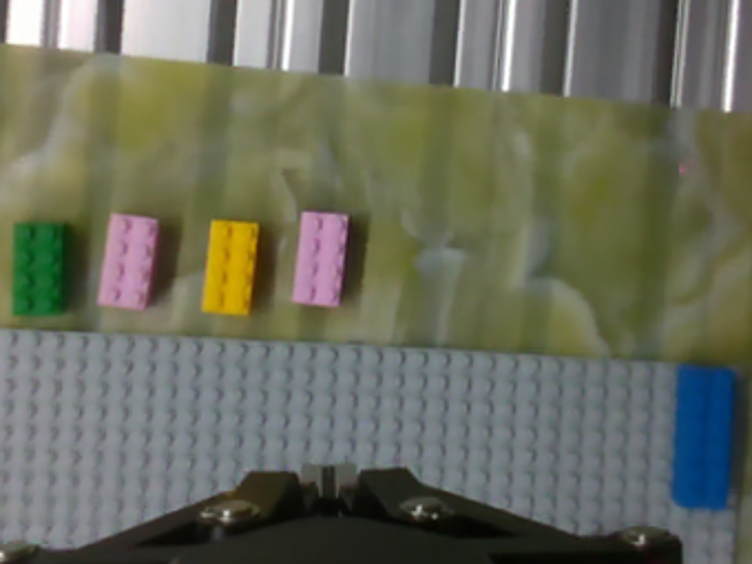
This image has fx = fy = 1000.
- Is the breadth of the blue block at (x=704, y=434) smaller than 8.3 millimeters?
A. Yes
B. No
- B
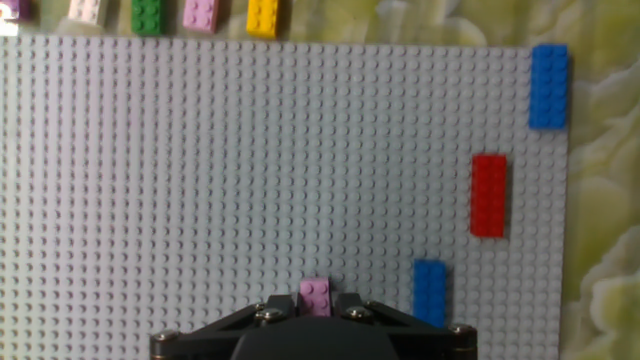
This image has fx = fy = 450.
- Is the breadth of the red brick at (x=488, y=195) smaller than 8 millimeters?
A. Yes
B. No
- B
